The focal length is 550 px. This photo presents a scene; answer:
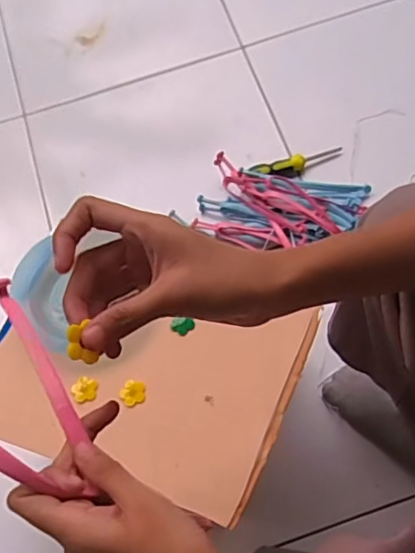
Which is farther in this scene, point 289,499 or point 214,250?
point 289,499

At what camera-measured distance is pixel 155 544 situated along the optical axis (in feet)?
0.879

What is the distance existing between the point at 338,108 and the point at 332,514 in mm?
723

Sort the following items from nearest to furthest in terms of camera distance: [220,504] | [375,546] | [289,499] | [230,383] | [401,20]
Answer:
[375,546] < [220,504] < [230,383] < [289,499] < [401,20]

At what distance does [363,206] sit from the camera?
0.814 metres

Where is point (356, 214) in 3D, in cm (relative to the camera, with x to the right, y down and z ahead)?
(22.1, -8.7, 80.9)

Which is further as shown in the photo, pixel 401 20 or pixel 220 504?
pixel 401 20

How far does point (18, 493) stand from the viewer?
0.285 m

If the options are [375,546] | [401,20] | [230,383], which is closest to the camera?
[375,546]

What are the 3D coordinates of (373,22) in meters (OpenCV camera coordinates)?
(0.286, -0.424, 0.967)

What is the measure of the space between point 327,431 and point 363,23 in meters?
0.695

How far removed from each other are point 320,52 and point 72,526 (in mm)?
932

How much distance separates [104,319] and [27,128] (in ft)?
2.543

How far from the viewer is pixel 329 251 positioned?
0.317 m

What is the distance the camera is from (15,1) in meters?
1.109

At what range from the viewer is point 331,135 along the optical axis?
3.488 feet

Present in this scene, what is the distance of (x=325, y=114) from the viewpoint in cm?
104.8

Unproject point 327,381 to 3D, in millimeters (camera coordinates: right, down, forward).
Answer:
(162, 144, 719)

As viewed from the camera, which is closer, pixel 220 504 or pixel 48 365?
pixel 48 365

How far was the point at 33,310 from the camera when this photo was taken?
0.556 metres

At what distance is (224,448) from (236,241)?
0.397 m

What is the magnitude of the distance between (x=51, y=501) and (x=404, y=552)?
0.241m

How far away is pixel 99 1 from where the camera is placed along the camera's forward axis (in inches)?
43.98
